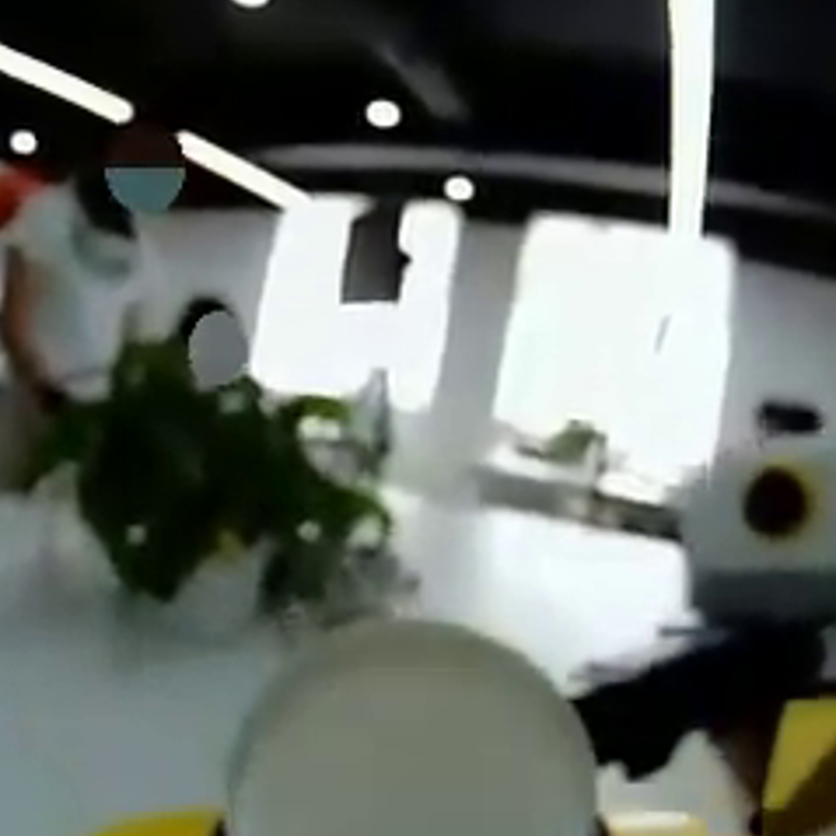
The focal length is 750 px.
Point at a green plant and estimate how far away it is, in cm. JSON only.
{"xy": [194, 473], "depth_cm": 67.3}
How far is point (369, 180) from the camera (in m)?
5.463
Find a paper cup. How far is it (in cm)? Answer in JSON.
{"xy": [411, 774], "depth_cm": 10.2}
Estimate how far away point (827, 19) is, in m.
2.200
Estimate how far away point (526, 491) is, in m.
3.247
